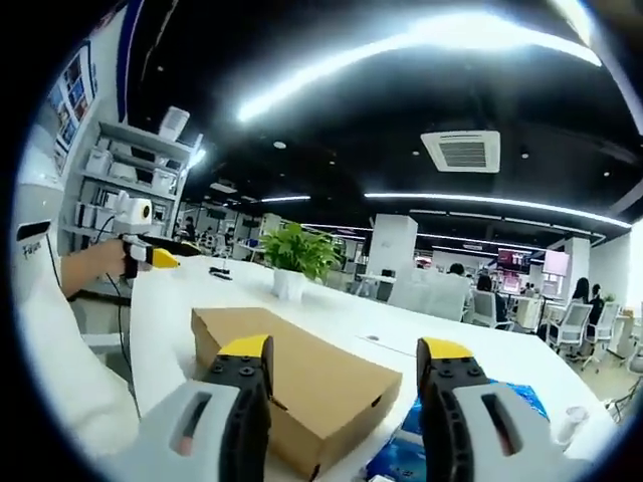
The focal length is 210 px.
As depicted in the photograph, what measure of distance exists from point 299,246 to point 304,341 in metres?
0.610

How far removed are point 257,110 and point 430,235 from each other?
498.1 centimetres

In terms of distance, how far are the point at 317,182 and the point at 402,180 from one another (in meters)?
1.897

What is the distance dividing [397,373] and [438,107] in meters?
2.421

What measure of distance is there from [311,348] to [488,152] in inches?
108.84

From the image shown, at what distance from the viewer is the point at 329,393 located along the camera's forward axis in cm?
16.2

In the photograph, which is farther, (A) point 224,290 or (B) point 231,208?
(B) point 231,208

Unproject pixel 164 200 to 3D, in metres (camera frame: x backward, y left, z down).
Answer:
(-1.743, 1.969, -0.502)

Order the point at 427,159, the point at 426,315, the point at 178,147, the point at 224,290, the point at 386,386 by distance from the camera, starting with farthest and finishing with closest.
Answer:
the point at 427,159 → the point at 178,147 → the point at 426,315 → the point at 224,290 → the point at 386,386

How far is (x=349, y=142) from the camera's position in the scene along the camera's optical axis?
286.3cm

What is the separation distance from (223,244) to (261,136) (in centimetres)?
347.2

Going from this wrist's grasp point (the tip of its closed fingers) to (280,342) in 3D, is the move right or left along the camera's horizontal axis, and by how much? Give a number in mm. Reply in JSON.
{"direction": "left", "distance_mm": 89}

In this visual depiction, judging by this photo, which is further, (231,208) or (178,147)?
(231,208)

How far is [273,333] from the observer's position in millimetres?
280

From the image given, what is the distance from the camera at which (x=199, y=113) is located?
2.303 m

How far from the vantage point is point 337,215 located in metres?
5.768

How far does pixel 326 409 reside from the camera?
0.447 feet

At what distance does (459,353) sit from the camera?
7.2 cm

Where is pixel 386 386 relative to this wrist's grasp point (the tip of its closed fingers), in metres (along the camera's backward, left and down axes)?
(-0.059, -0.040, 0.097)

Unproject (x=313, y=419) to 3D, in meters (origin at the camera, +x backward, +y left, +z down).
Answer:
(-0.120, 0.019, 0.134)

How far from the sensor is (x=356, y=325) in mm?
696

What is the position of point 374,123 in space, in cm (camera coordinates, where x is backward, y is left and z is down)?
(-230.8, -44.5, -152.4)

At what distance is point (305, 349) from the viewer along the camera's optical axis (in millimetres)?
251

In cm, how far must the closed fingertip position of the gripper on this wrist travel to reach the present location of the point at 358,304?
98.7

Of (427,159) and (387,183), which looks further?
(387,183)

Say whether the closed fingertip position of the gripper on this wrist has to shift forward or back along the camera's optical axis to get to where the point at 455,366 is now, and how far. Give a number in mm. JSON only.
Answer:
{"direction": "back", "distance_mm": 64}

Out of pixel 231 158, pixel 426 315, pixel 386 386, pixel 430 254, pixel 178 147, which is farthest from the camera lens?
pixel 430 254
